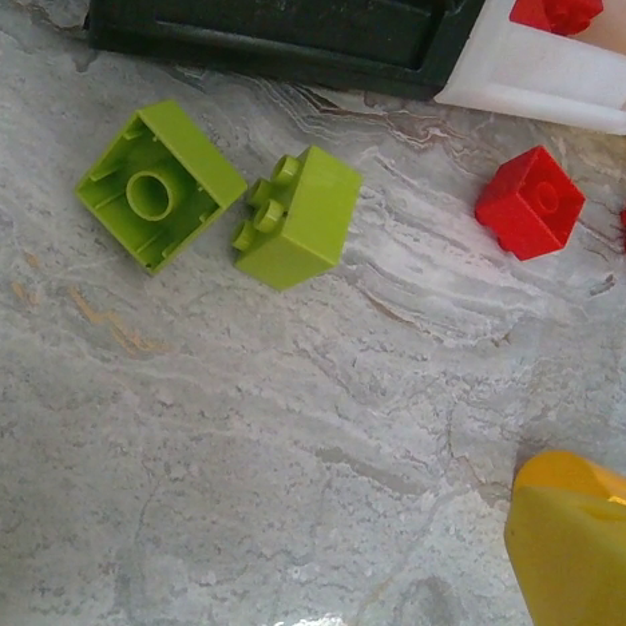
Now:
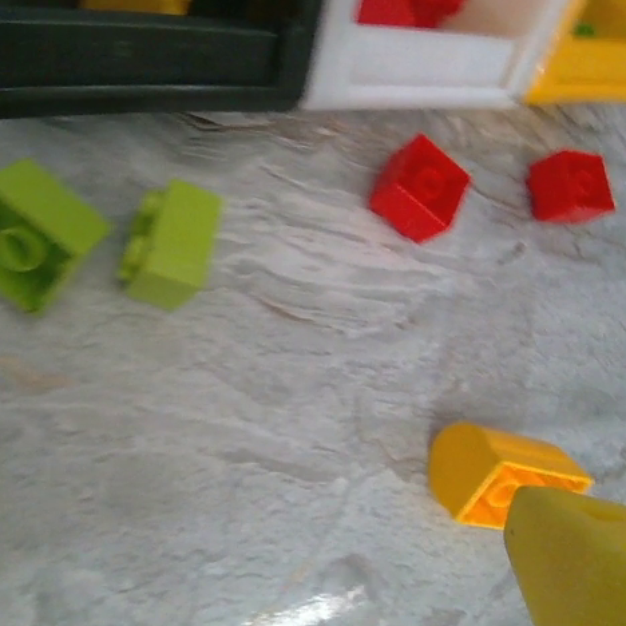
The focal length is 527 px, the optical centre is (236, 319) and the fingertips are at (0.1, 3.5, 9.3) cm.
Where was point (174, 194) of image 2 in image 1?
[312, 162]
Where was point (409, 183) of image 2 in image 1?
[528, 194]
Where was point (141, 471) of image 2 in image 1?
[234, 456]
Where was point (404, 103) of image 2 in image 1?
[531, 111]
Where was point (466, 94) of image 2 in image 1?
[590, 112]
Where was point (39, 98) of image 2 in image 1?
[191, 39]
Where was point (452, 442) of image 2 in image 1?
[544, 470]
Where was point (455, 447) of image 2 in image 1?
[548, 476]
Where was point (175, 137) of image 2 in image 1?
[296, 112]
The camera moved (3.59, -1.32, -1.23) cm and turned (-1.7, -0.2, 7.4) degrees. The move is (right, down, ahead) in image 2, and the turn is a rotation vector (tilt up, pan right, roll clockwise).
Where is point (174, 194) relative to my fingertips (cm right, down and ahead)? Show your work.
Same point in image 1: (312, 162)
Lens distortion: small
With the camera's turn undone = (312, 162) rotated by (1.7, 0.2, -7.4) degrees = (293, 136)
Shift in x = 293 - 174 = 119 px
Pixels from centre = 293 - 236 = 57 px
Depth = (focal length × move right - pixels from centre × move ahead) / shift = (527 × 3.59 - 57 × (-1.23)) / 119 = (1891.93 - (-70.11)) / 119 = 1962.04 / 119 = 16.5 cm
Right of the camera = (x - centre x) × depth / focal length = (174 - 236) × 16.5 / 527 = -1.9 cm
Down from the camera = (y - centre y) × depth / focal length = (194 - 319) × 16.5 / 527 = -3.9 cm
From the fingertips = (right, down, depth) - fingertips = (-1.9, -3.9, 16.5) - (0.1, 3.5, 9.3) = (-2.0, -7.4, 7.2) cm
Between the fingers? no
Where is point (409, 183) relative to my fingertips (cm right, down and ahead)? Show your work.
Same point in image 1: (528, 194)
Lens distortion: small
With the camera's turn undone = (528, 194) rotated by (1.7, 0.2, -7.4) degrees = (513, 140)
Shift in x = 513 - 409 = 104 px
Pixels from centre = 513 - 236 = 277 px
Depth = (focal length × move right - pixels from centre × move ahead) / shift = (527 × 3.59 - 277 × (-1.23)) / 104 = (1891.93 - (-340.71)) / 104 = 2232.64 / 104 = 21.5 cm
Right of the camera = (x - centre x) × depth / focal length = (409 - 236) × 21.5 / 527 = 7.1 cm
Down from the camera = (y - centre y) × depth / focal length = (183 - 319) × 21.5 / 527 = -5.5 cm
From the fingertips = (right, down, depth) - fingertips = (7.1, -5.5, 21.5) - (0.1, 3.5, 9.3) = (7.0, -9.0, 12.2) cm
Between the fingers? no
